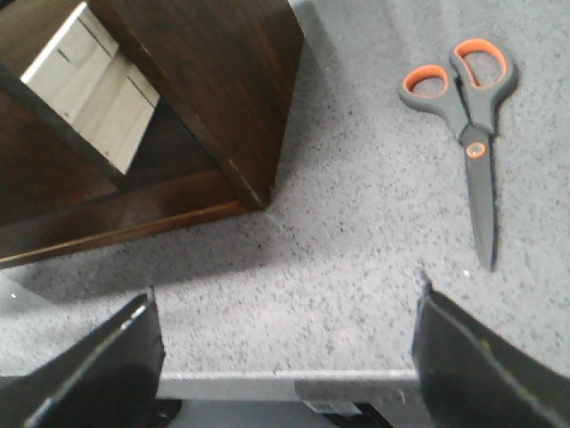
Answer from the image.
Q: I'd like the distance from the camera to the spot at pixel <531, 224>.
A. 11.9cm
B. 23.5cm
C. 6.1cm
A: B. 23.5cm
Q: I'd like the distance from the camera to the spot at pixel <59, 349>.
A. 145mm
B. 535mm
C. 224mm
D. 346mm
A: D. 346mm
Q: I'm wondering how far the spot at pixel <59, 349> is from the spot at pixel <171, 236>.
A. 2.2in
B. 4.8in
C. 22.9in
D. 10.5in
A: B. 4.8in
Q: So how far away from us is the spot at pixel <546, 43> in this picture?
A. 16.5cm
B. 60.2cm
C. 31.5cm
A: C. 31.5cm
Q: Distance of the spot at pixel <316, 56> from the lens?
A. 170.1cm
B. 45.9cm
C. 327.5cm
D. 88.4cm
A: B. 45.9cm
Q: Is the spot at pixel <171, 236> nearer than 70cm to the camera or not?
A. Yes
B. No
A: A. Yes
